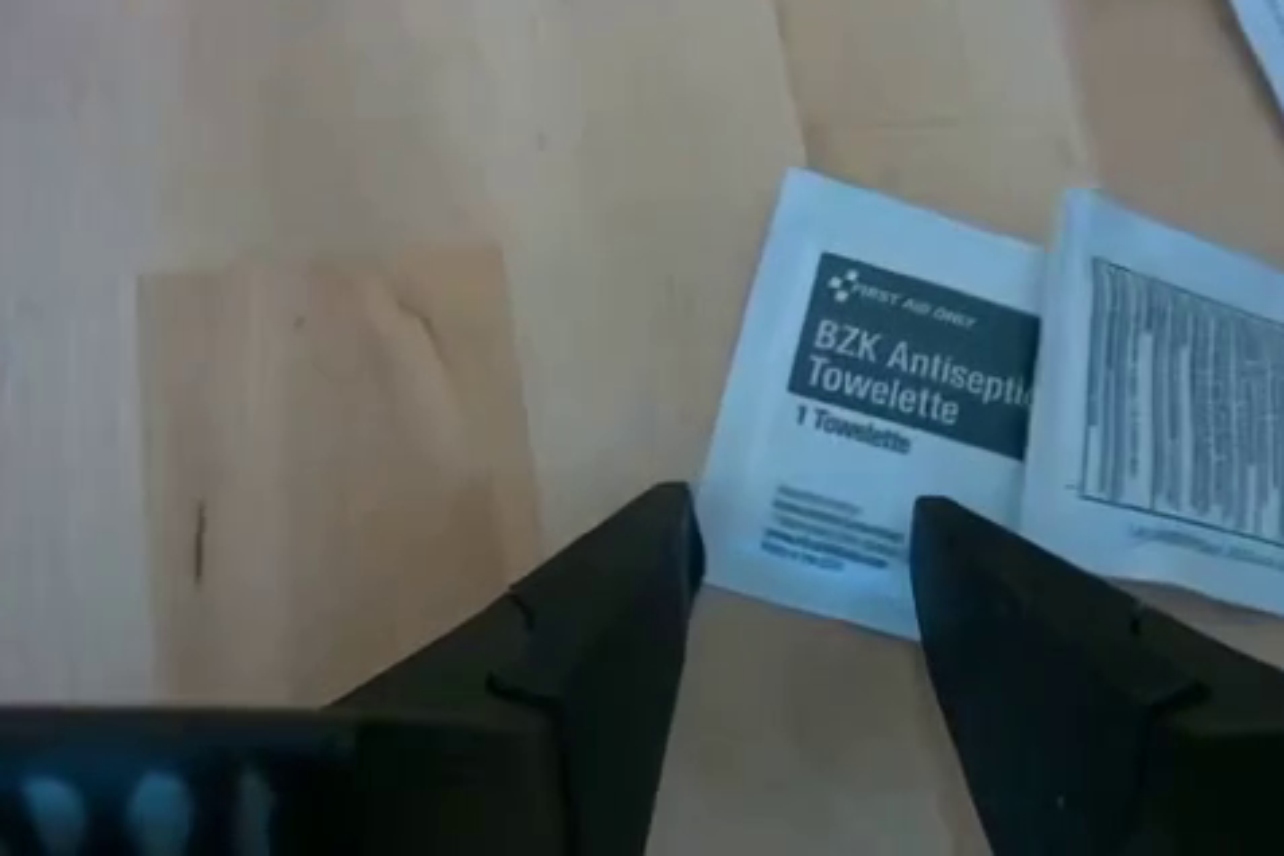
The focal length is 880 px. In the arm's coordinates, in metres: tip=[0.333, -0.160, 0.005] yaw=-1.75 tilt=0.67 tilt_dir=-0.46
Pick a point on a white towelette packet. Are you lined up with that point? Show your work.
White towelette packet: at (900, 413)
Going straight down, the gripper lands at: (788, 530)
Error right in the picture ≈ 0.016 m
Error up in the picture ≈ 0.015 m
Picture right, in the arm's axes = (cos(yaw), sin(yaw)) = (cos(-1.75), sin(-1.75)) = (-0.178, -0.984)
Picture up, in the arm's axes = (-sin(yaw), cos(yaw)) = (0.984, -0.178)
Move = error right * picture right + error up * picture up = 0.016 * (-0.178, -0.984) + 0.015 * (0.984, -0.178) = (0.012, -0.018) m
Target = tip + move = (0.333, -0.160) + (0.012, -0.018) = (0.345, -0.178) m
Length of the move = sqrt(0.012^2 + (-0.018)^2) = 0.022 m
Lined up (within 0.02 m)? 0.022 >= 0.02, so no
